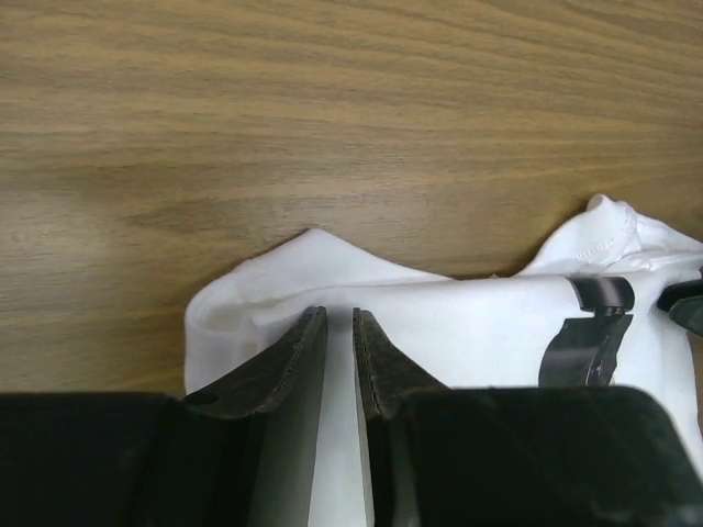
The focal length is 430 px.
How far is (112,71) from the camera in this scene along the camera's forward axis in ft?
0.41

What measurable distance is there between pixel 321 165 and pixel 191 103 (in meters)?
0.05

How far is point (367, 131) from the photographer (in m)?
0.16

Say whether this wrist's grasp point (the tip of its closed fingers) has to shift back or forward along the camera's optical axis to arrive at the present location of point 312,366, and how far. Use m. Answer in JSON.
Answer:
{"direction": "back", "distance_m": 0.033}

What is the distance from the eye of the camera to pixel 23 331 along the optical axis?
0.12m

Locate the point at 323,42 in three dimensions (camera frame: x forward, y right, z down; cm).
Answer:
(14.9, -1.1, -7.9)

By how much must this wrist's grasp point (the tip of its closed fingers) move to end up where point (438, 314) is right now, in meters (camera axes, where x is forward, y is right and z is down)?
(0.017, 0.039, 0.001)

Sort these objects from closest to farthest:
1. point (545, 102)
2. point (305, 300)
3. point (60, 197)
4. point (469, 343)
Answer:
1. point (60, 197)
2. point (305, 300)
3. point (469, 343)
4. point (545, 102)

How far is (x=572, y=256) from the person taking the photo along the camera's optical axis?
7.96 inches

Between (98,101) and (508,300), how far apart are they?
0.16m

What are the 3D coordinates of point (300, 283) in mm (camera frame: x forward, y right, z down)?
(150, -19, 5)

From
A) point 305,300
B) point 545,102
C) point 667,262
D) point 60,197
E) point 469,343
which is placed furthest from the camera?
point 667,262

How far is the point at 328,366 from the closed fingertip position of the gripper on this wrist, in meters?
0.02

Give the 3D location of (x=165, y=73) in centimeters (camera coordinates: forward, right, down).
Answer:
(13.0, -5.8, -6.0)

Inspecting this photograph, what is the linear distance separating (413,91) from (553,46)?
79 mm

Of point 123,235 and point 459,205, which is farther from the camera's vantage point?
point 459,205

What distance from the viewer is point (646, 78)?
0.22m

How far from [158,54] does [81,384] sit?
103mm

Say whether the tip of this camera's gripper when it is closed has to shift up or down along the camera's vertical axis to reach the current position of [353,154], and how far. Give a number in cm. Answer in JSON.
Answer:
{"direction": "up", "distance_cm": 5.9}

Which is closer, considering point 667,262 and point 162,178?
point 162,178

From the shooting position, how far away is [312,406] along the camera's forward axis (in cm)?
11.8

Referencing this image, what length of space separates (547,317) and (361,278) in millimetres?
85

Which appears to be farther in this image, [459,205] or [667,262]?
[667,262]

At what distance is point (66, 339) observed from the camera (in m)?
0.13

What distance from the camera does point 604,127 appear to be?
0.21m

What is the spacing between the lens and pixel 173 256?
137 mm

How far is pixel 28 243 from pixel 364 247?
0.348ft
